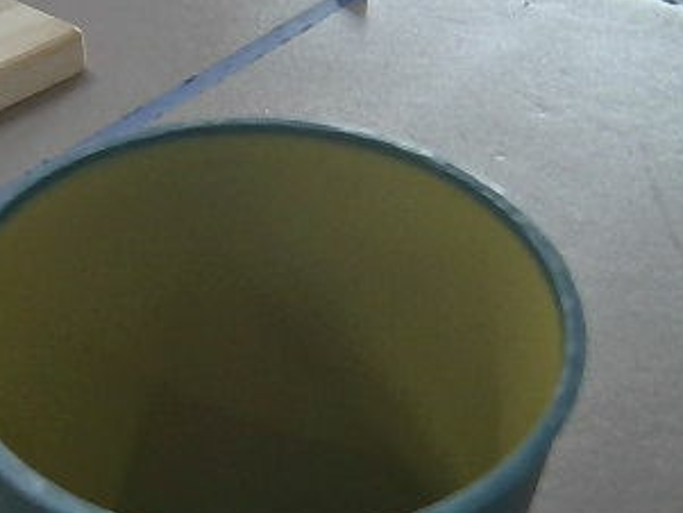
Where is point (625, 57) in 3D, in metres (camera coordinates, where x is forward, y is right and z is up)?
(0.439, 0.110, 0.078)

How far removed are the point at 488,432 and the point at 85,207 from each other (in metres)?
0.072

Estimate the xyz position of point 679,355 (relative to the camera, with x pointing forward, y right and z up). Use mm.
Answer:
(298, 90, -27)

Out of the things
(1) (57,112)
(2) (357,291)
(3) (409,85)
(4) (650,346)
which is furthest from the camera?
(3) (409,85)

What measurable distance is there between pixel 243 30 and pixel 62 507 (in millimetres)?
350

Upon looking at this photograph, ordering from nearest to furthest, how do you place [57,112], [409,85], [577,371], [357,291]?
1. [577,371]
2. [357,291]
3. [57,112]
4. [409,85]

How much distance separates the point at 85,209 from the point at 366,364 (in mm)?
55

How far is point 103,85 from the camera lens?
397 millimetres

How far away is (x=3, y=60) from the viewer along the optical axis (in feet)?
1.231

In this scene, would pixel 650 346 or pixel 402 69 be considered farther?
pixel 402 69

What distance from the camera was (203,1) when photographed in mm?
460

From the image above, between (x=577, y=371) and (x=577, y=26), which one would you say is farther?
(x=577, y=26)

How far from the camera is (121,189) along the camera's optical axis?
167mm

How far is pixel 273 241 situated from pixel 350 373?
0.090 feet

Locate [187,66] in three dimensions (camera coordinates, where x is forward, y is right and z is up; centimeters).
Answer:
(41.2, -6.0, 7.4)

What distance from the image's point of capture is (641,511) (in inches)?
9.95

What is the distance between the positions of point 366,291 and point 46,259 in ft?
0.174

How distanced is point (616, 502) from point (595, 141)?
0.166 m

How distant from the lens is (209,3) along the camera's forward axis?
45.8 centimetres

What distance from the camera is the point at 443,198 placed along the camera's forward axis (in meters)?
0.164

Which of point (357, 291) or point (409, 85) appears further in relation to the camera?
point (409, 85)

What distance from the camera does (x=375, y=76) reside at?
41.4 centimetres

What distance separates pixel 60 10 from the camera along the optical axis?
44.4 cm
